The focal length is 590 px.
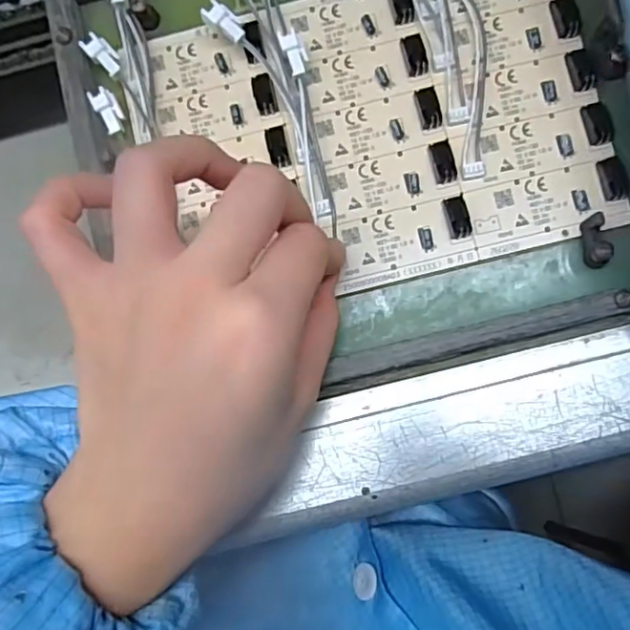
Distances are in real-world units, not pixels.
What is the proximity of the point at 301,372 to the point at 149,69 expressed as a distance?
0.16 meters

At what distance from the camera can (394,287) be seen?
24.8cm

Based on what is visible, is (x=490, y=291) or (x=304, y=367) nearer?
(x=304, y=367)

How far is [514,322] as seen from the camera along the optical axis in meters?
0.23

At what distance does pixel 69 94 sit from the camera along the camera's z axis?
0.867 ft

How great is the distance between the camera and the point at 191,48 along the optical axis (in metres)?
0.27

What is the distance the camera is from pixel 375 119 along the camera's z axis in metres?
0.26

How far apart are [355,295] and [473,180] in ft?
0.23

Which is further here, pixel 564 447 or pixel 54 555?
pixel 564 447

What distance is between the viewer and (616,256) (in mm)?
238

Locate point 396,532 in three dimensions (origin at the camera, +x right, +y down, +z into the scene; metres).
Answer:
(0.049, 0.128, 0.341)

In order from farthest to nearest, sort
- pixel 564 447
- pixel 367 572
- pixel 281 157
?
pixel 367 572, pixel 281 157, pixel 564 447

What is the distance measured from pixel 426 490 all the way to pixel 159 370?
115mm

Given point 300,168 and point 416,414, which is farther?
point 300,168

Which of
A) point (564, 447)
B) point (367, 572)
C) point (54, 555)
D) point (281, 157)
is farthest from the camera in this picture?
point (367, 572)

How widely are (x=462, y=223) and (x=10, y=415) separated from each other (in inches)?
7.37

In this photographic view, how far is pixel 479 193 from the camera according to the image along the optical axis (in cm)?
24.9

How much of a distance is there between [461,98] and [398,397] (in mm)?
129

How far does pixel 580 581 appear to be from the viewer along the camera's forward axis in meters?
0.27

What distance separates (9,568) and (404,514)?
26.5 centimetres

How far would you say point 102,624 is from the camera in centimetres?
17.7

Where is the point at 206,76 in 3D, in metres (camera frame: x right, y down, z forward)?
(-0.046, -0.104, 0.268)

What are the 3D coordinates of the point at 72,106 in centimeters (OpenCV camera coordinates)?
(-10.2, -8.8, 26.3)
